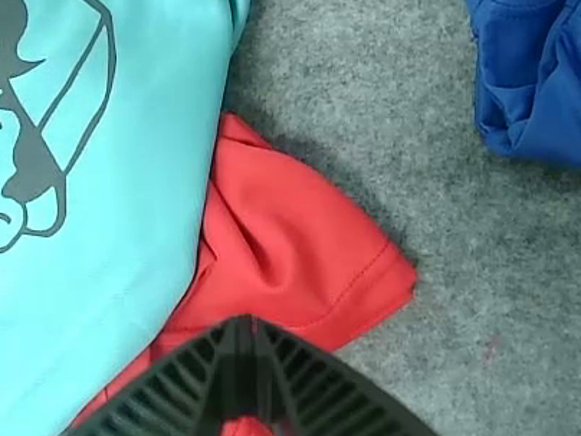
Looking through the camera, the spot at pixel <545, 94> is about 24.6cm away.
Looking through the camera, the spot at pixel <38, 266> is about 25.1cm away.
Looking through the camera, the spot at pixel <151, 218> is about 24.1cm away.
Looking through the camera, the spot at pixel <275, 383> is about 11.2cm away.
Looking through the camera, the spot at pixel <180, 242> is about 24.0cm away.
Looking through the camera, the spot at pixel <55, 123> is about 25.4cm away.
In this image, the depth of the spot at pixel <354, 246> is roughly 25.2cm.
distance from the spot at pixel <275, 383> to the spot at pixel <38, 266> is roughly 16.8cm
